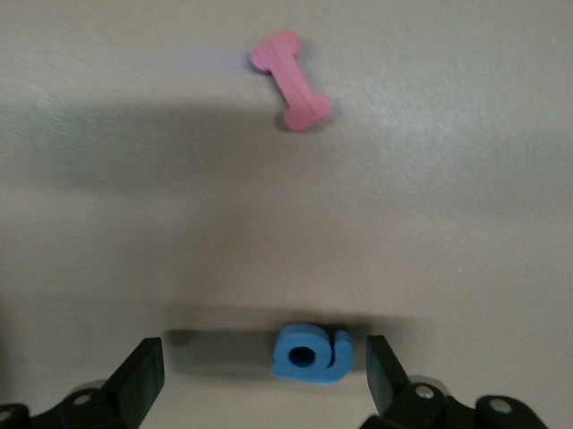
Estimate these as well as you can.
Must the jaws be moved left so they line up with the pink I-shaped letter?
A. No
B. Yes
A. No
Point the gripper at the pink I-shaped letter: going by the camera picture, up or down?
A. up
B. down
A. up
